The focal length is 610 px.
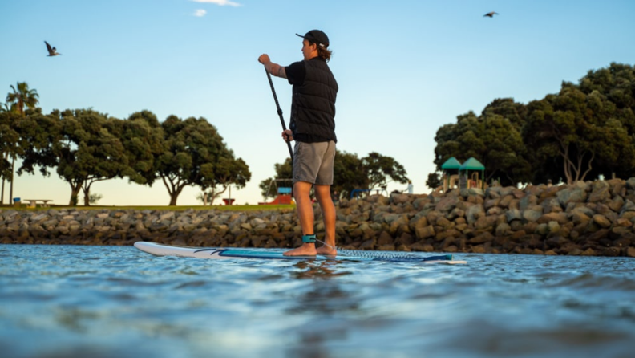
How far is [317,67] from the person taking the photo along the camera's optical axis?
654 cm

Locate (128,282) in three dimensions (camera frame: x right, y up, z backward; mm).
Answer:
(-1114, -613, -3600)

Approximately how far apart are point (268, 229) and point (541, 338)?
15.6 metres

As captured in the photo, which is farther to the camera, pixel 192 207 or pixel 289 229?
pixel 192 207

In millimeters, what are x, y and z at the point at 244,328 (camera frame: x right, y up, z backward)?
(-257, -524, -2137)

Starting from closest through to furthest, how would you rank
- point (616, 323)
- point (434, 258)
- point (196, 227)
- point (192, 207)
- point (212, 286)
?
point (616, 323), point (212, 286), point (434, 258), point (196, 227), point (192, 207)

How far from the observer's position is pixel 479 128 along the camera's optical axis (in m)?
45.2

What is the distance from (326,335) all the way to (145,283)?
6.13 feet

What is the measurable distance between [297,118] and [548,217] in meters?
10.3

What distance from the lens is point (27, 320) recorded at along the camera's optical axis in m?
2.24

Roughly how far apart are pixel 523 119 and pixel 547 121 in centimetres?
1211

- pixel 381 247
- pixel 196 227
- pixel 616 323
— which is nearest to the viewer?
pixel 616 323

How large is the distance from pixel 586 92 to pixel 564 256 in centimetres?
3321

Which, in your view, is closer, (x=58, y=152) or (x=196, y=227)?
(x=196, y=227)

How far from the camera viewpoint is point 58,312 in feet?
8.06

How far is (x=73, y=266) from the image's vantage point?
4.89 metres

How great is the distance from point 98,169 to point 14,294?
38651 millimetres

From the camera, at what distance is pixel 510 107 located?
5125 centimetres

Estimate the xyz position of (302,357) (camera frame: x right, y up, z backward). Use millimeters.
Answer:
(-41, -496, -1698)

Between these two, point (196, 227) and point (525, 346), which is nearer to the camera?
point (525, 346)

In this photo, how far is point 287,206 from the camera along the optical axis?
35.0 m

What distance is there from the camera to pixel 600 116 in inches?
1524

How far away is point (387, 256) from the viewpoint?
6406mm
